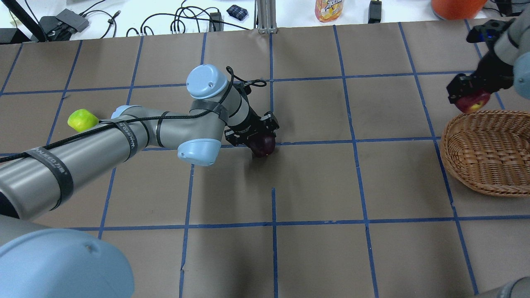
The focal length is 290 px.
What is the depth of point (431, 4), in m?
1.174
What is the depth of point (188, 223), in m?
0.799
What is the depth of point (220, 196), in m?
0.827
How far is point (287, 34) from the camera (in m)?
1.056
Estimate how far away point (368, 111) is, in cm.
91.2
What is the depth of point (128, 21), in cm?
124.8
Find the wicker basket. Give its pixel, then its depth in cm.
(488, 151), 82.1 cm
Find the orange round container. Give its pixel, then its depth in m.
(444, 9), 1.113 m
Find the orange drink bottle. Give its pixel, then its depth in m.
(325, 10), 1.146 m
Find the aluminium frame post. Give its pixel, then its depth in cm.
(267, 22), 102.6 cm
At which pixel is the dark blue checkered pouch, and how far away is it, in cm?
(236, 11), 121.1 cm
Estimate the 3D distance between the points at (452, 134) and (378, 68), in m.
0.314
